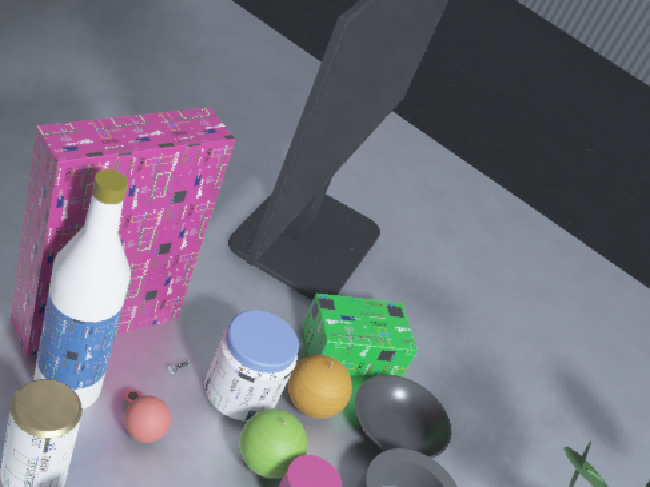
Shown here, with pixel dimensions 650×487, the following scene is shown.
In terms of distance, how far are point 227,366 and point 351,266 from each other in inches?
13.70

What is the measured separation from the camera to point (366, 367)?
110.1cm

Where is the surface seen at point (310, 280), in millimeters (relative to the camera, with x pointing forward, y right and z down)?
(1198, -21, 51)

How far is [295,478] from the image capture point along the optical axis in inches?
34.92

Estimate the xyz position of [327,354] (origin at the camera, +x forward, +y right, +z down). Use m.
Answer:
(1.070, 0.003, 0.136)

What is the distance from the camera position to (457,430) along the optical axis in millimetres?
1102

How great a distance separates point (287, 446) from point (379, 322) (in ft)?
0.813

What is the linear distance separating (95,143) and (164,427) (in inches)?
12.31

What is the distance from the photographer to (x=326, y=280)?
3.966 feet

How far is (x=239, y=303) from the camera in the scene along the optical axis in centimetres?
113.5

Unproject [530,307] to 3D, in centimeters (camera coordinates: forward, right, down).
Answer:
(133.2, 30.3, 9.5)

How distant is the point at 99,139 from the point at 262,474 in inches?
15.49

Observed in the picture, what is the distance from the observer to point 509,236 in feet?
4.759

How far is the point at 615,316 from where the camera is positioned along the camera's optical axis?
1384 millimetres

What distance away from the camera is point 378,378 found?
1081mm

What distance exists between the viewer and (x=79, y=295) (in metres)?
0.809

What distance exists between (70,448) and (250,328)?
24.7 cm
